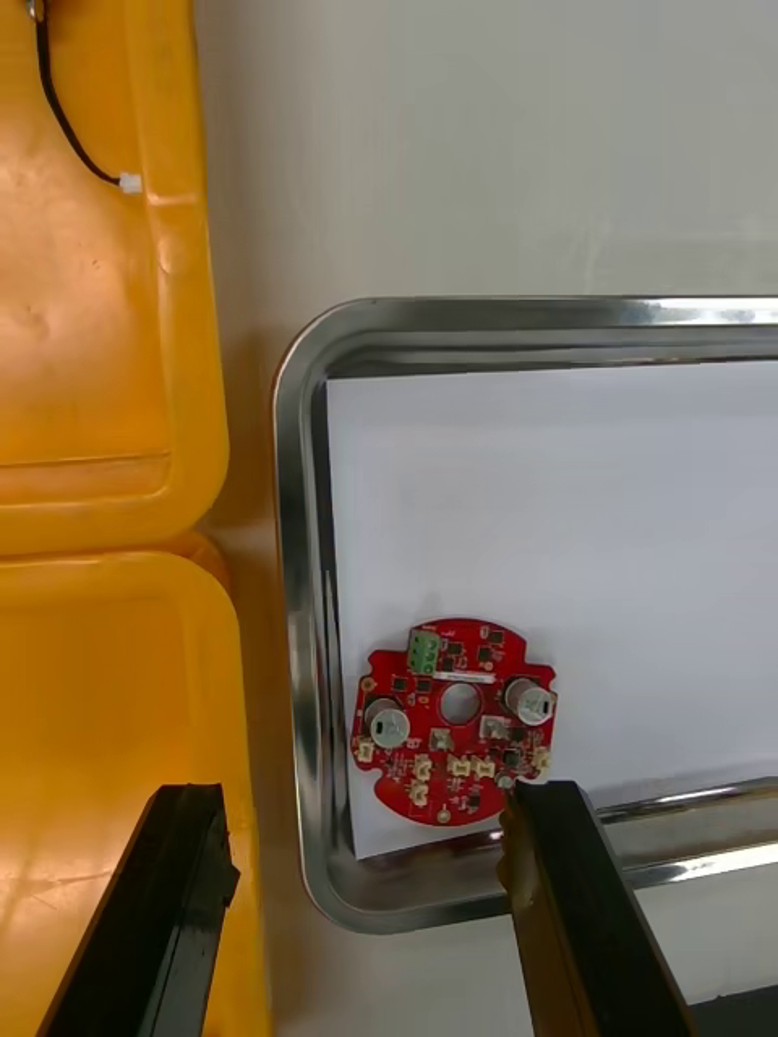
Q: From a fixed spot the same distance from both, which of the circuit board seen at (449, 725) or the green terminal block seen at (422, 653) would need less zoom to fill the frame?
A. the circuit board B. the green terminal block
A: A. the circuit board
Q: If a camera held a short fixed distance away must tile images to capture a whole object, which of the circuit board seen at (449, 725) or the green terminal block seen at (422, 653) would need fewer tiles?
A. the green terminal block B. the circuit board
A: A. the green terminal block
